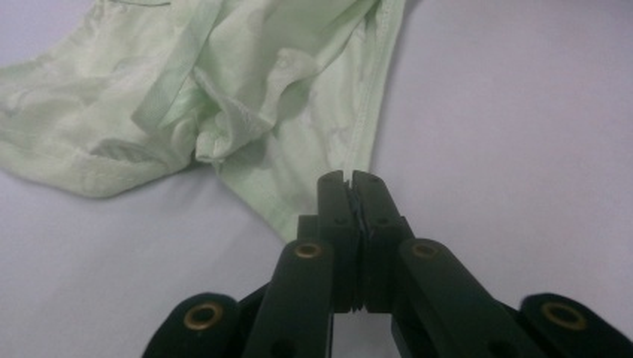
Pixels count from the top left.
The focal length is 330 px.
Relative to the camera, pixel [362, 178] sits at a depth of 0.10 meters.
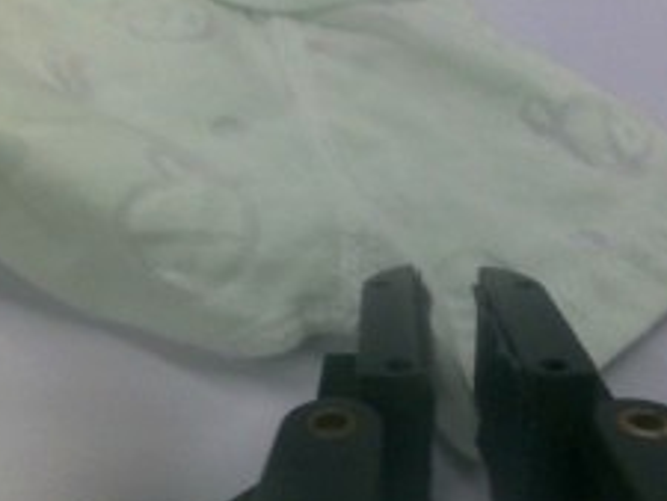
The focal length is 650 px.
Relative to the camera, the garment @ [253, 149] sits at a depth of 0.13 meters.
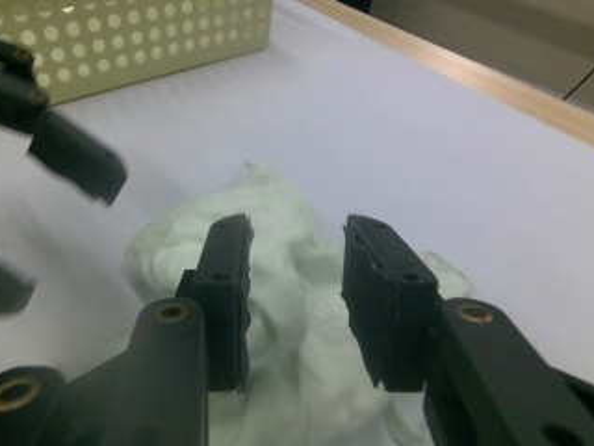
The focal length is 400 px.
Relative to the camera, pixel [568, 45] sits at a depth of 1.20 meters.
